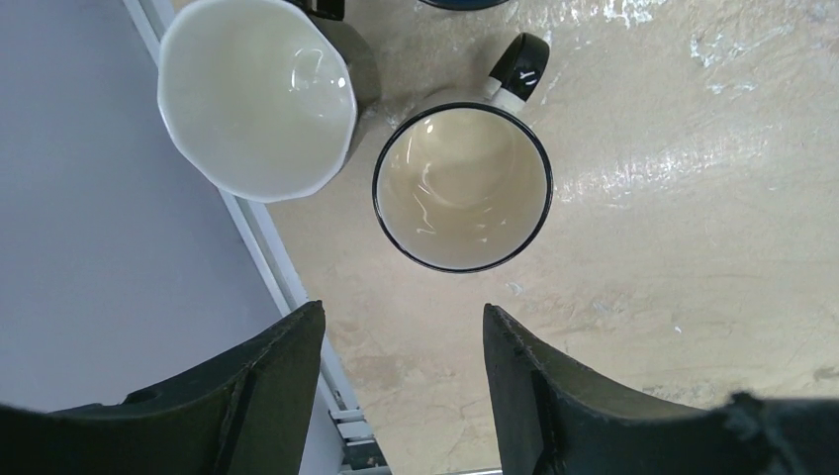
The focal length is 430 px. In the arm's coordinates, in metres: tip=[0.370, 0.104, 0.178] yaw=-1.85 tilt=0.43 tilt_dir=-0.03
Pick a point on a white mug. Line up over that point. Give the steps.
White mug: pixel (461, 177)
Where the gripper would land: (438, 179)
Offset right in the image ≈ 0.016 m
Offset up in the image ≈ 0.002 m
Image right, in the arm's axes = (cos(yaw), sin(yaw)) = (cos(-1.85), sin(-1.85)) = (-0.276, -0.961)
Image up, in the arm's axes = (-sin(yaw), cos(yaw)) = (0.961, -0.276)
Move = offset right × image right + offset up × image up = 0.016 × (-0.276, -0.961) + 0.002 × (0.961, -0.276) = (-0.002, -0.016) m
Target = tip + move = (0.370, 0.104) + (-0.002, -0.016) = (0.368, 0.088) m
Distance to move = √((-0.002)² + (-0.016)²) = 0.016 m
Already lined up (within 0.02 m)? 0.016 < 0.02, so yes
